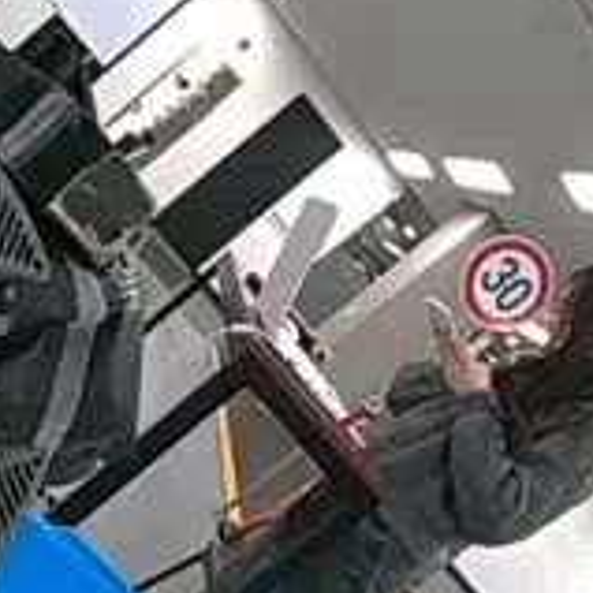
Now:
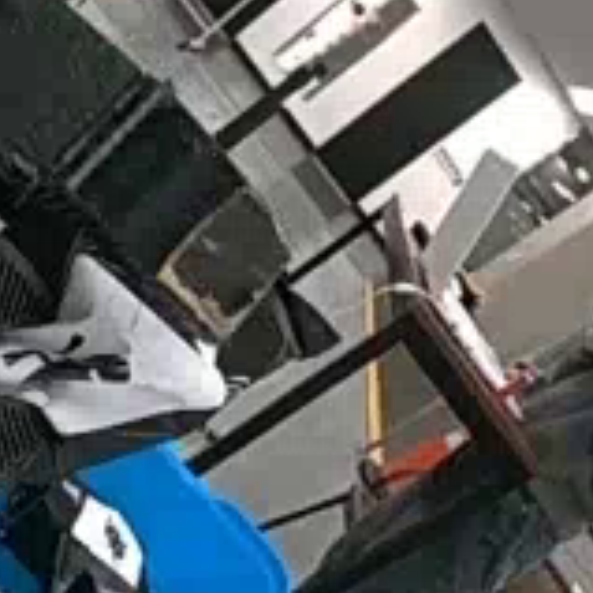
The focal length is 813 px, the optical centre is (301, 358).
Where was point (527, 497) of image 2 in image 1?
[380, 524]
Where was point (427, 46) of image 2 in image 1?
[252, 117]
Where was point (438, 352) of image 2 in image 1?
[279, 388]
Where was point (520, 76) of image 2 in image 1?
[342, 142]
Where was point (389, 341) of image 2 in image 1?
[234, 384]
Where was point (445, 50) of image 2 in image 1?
[270, 121]
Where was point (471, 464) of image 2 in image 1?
[324, 502]
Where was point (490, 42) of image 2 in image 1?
[312, 113]
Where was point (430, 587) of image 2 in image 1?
out of view
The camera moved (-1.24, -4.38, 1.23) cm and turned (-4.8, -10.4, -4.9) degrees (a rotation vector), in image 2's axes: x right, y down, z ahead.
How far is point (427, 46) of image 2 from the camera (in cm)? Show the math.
Match in image 1: (252, 117)
Lens distortion: small
Corrected for the turn = (252, 117) rotated by (4.8, 10.4, 4.9) degrees = (425, 41)
Shift in y = 41 - 46 = -5 px, too small to triangulate
Estimated depth ≈ 693.1 cm
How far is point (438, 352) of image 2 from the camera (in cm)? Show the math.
Match in image 1: (279, 388)
Lens distortion: small
Corrected for the turn = (279, 388) rotated by (4.8, 10.4, 4.9) degrees = (428, 324)
Shift in y = 324 - 352 = -28 px
Pixels from centre = 324 - 358 = -34 px
Depth = (focal length * move down - pixels from centre * move ahead) / shift = (813 * (-4.38) - (-34) * 1.23) / (-28) = (-3560.94 - (-41.82)) / (-28) = -3519.12 / (-28) = 125.7 cm
